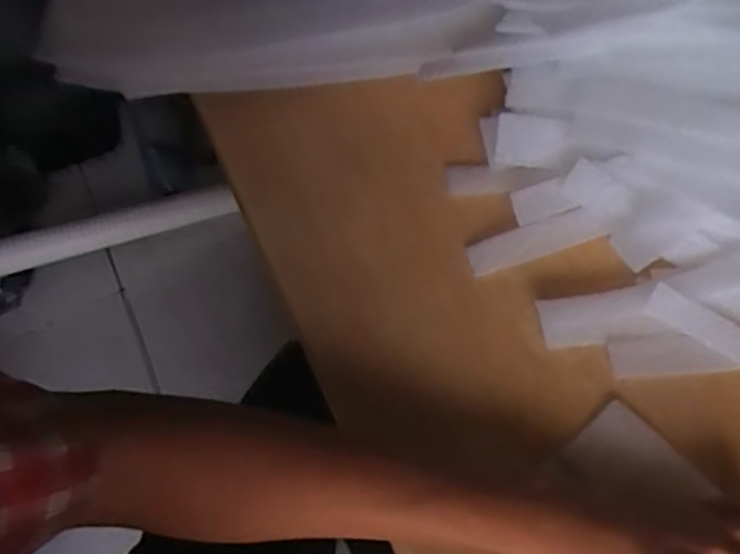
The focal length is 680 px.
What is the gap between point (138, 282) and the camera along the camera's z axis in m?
1.453

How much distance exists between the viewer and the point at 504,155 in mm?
495

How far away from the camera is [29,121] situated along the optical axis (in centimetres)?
154.7

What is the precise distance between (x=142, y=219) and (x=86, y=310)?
0.212 metres

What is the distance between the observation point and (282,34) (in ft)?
1.853

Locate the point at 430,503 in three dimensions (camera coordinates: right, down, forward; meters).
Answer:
(0.033, 0.117, 0.357)

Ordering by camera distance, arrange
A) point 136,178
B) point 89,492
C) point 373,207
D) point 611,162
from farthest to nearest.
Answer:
point 136,178 → point 373,207 → point 611,162 → point 89,492

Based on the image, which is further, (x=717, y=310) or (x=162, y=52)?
(x=162, y=52)

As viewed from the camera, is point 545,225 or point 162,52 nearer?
point 545,225

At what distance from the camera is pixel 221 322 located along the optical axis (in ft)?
4.949

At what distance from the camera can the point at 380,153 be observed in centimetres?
54.1

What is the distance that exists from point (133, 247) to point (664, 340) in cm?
120.3

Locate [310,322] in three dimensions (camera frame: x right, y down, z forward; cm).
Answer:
(-3.9, 3.1, 48.4)

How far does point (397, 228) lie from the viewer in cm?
50.8

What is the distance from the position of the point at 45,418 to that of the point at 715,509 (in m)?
0.330

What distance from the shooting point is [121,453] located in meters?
0.348

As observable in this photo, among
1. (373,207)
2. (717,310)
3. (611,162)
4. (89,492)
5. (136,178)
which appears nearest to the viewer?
(89,492)

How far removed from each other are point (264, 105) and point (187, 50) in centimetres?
7.6

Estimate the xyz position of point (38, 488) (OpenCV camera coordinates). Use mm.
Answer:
(-134, 86, 310)

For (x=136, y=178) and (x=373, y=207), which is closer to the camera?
(x=373, y=207)

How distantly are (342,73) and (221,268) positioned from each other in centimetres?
95.8

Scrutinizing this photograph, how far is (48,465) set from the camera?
1.037ft

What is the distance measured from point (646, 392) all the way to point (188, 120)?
134.5 centimetres
